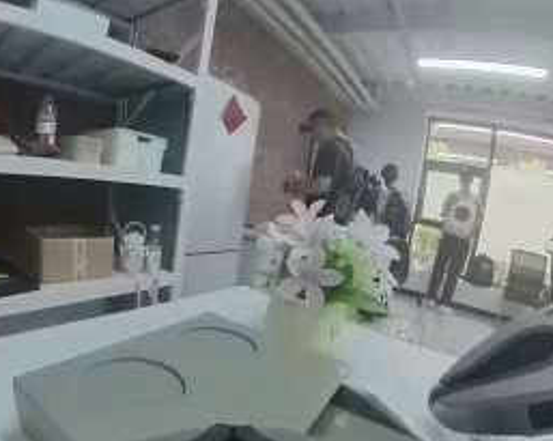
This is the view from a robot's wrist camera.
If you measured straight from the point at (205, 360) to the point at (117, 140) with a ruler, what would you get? approx. 103.9 cm
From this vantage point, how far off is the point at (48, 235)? approx. 109.6 cm
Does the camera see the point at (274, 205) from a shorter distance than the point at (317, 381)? no
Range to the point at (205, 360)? approx. 26.1 cm
